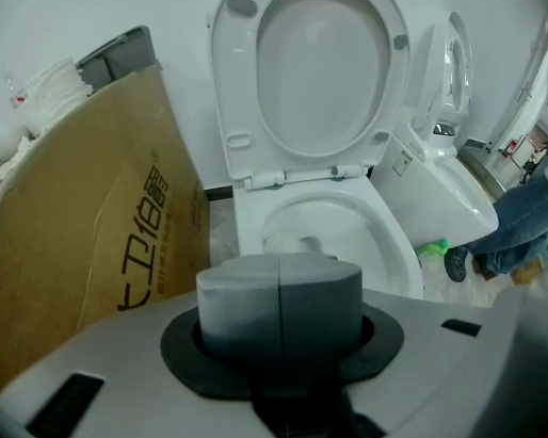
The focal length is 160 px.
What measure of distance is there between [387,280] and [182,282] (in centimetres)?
49.5

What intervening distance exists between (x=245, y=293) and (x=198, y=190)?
0.68m

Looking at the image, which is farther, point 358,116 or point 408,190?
point 408,190

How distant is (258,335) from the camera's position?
6.8cm

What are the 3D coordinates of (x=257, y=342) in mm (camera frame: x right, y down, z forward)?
(-8, 59, 68)

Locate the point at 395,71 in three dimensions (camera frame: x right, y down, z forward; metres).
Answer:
(0.218, -0.260, 0.175)

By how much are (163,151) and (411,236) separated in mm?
1014

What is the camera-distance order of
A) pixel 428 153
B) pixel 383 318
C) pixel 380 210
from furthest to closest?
pixel 428 153
pixel 380 210
pixel 383 318

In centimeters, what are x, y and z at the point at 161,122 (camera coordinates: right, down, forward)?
(-30.9, -25.4, 34.0)

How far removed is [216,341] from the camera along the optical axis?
69 mm

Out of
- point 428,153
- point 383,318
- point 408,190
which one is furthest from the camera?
point 408,190

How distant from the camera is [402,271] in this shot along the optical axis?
0.912ft

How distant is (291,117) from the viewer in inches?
9.44

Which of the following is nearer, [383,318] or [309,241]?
[383,318]

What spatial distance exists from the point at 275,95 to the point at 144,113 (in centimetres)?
29.8

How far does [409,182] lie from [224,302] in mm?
763

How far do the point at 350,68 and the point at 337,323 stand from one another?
0.33m

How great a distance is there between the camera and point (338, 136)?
282mm

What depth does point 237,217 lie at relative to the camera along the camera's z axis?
32.1 cm

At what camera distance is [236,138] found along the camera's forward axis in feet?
0.79

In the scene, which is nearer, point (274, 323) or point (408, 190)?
point (274, 323)

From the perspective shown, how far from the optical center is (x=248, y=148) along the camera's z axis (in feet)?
0.86

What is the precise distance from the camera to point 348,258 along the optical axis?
0.42 m
